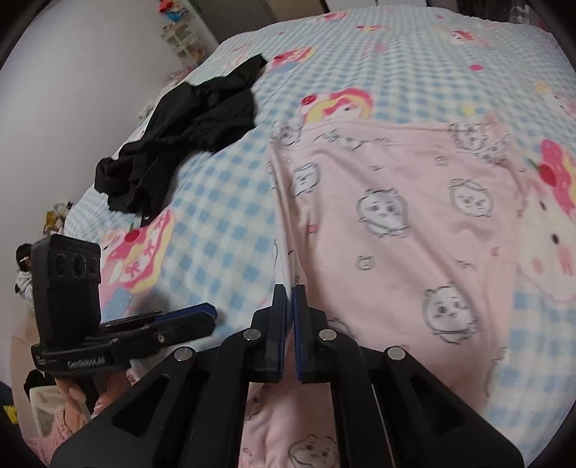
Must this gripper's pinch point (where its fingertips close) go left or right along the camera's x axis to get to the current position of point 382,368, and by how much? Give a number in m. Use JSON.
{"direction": "right", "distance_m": 0.033}

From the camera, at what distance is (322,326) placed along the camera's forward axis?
87 millimetres

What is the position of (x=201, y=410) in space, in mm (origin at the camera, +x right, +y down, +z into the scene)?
(-22, 46, 41)

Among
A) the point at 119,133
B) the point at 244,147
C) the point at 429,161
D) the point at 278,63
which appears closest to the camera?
the point at 429,161

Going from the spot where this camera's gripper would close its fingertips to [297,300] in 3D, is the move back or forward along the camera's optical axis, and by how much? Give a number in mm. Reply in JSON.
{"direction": "back", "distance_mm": 24}

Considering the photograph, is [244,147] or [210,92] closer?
[244,147]

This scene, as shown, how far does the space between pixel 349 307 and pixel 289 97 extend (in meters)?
0.334

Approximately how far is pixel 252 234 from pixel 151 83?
242.0 centimetres

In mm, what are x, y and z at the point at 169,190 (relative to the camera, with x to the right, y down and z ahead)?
(-191, -73, 322)

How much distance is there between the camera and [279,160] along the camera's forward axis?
0.721 ft

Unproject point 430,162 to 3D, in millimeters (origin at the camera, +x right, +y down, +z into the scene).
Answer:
(133, -66, 166)

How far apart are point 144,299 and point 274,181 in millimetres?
200

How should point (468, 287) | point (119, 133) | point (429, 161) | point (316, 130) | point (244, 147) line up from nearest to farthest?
1. point (468, 287)
2. point (429, 161)
3. point (316, 130)
4. point (244, 147)
5. point (119, 133)

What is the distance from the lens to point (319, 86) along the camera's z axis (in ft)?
1.031

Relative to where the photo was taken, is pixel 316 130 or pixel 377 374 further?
pixel 316 130

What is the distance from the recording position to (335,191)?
186 mm

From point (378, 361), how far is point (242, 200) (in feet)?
0.674

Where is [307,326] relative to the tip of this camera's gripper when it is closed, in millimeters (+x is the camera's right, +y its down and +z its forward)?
(8, 2, -43)

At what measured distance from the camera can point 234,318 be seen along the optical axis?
0.173 meters

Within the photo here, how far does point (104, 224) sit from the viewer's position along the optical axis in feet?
1.206

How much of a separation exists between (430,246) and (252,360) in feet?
0.465

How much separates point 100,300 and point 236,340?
268 mm

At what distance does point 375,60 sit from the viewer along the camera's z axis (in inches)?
11.95

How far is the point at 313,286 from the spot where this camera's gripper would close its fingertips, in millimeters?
37

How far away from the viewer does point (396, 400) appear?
0.154 ft

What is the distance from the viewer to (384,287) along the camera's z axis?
140 millimetres

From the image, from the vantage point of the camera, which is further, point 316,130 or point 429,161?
point 316,130
